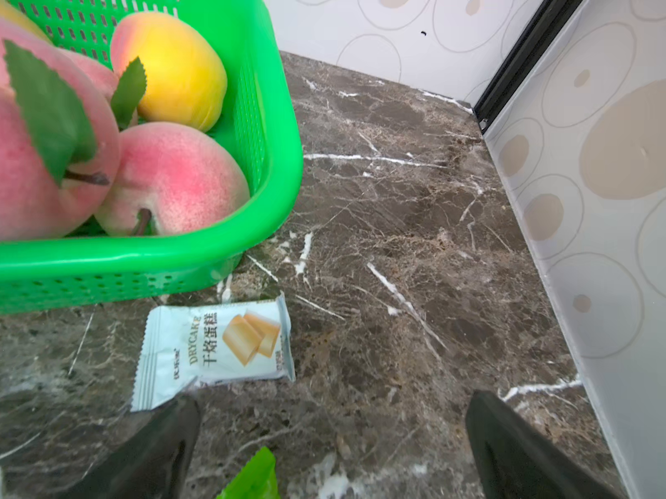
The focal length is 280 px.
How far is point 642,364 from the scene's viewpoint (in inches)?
9.57

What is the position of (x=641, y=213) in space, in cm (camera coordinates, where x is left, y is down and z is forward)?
(-29.1, -3.2, 25.9)

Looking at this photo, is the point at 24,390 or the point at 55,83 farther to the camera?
the point at 24,390

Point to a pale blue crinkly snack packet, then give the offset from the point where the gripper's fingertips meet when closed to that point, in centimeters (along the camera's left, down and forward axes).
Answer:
(214, 345), offset (7.1, 0.2, 6.9)

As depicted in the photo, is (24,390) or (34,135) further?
(24,390)

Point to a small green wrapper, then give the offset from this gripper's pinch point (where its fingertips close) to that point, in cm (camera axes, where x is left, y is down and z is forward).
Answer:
(249, 480), offset (4.4, 5.8, 4.6)

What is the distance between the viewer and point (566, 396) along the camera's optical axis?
0.215 metres

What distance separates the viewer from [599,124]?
0.305m

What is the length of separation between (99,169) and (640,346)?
1.342 ft

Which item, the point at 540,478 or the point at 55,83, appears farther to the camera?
the point at 55,83

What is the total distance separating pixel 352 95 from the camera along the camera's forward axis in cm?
36.6

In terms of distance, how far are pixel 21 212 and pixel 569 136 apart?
476mm

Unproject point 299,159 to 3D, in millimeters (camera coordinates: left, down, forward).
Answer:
(17, -42, 140)

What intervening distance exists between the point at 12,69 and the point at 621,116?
0.449 meters

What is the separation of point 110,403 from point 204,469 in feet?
0.201

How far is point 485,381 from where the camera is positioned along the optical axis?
20.7 cm

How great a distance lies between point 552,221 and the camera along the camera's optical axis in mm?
343

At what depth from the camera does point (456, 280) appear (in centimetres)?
24.9

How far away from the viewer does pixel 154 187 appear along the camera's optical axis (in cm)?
14.2
